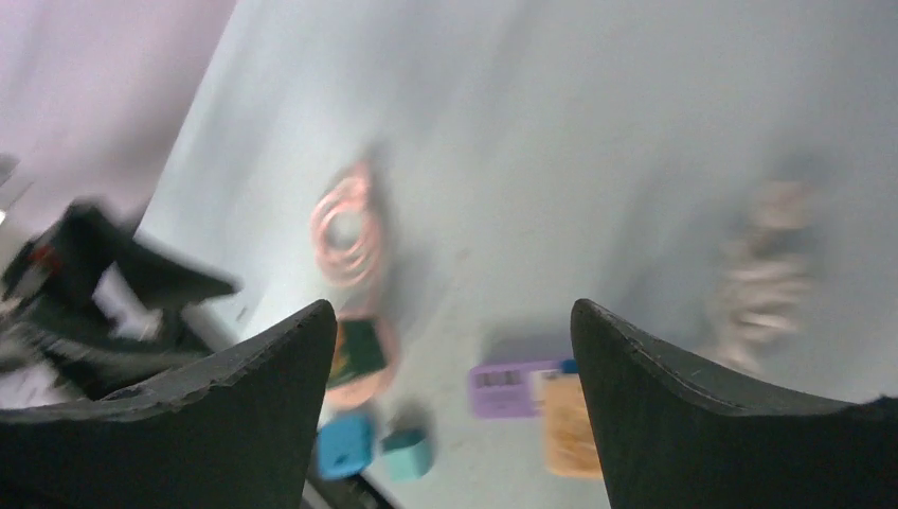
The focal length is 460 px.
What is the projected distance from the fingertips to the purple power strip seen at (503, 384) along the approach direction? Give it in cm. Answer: 9.2
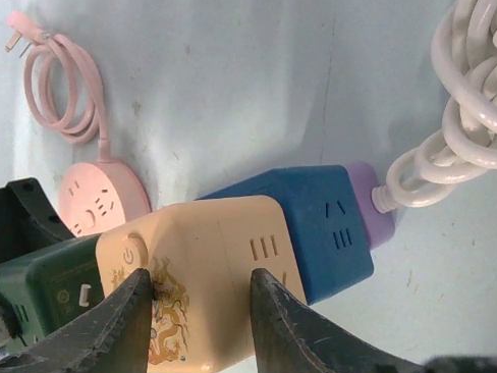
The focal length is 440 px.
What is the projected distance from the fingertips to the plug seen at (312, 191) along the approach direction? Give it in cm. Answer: 5.4
